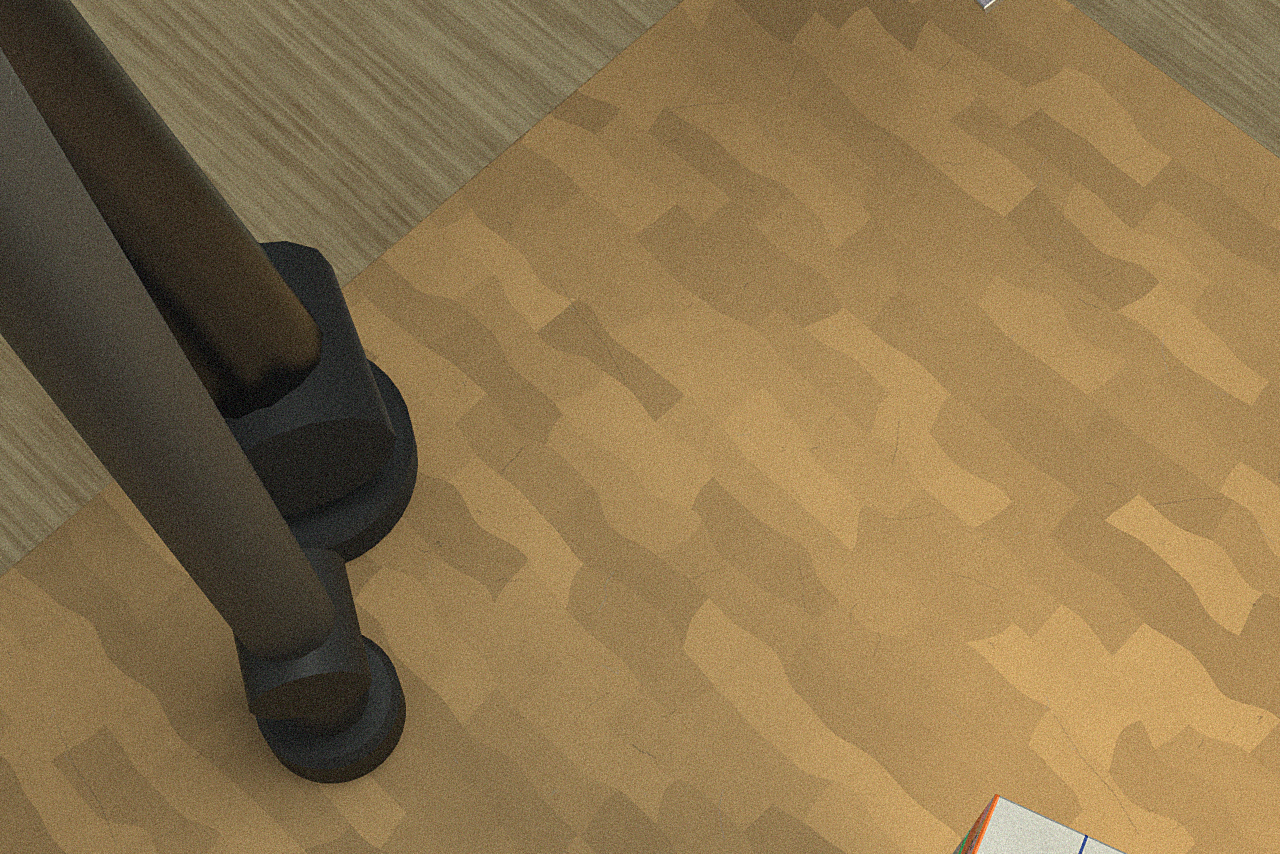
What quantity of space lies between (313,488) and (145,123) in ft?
0.855

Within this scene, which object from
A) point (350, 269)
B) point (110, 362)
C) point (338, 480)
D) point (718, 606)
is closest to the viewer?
point (110, 362)

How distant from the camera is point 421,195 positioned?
6.081 feet

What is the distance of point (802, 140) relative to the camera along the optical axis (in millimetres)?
1088

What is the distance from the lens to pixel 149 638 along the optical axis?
0.965 m

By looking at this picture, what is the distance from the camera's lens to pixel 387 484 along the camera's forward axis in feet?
3.158

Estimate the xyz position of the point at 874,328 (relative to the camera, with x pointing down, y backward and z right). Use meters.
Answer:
(-0.052, -1.040, 0.124)

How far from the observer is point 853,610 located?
97.5 centimetres

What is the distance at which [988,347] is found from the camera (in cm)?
103.6

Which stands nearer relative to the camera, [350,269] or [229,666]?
[229,666]

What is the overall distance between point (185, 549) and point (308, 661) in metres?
0.135

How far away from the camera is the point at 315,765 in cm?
90.7

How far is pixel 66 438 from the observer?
5.729ft

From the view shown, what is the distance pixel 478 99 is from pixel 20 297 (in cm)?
142.1

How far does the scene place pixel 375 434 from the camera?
2.910ft

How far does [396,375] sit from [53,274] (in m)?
0.523

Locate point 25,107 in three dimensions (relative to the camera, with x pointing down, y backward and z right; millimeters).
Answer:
(-76, -464, -145)

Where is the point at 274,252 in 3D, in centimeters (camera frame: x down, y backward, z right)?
(-8.0, -89.3, -16.7)

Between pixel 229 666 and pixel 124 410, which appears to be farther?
pixel 229 666

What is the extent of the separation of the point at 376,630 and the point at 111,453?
378 mm

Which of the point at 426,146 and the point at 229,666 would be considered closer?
the point at 229,666

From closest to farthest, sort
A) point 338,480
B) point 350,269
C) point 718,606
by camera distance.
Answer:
point 338,480, point 718,606, point 350,269

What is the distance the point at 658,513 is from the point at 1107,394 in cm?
24.5
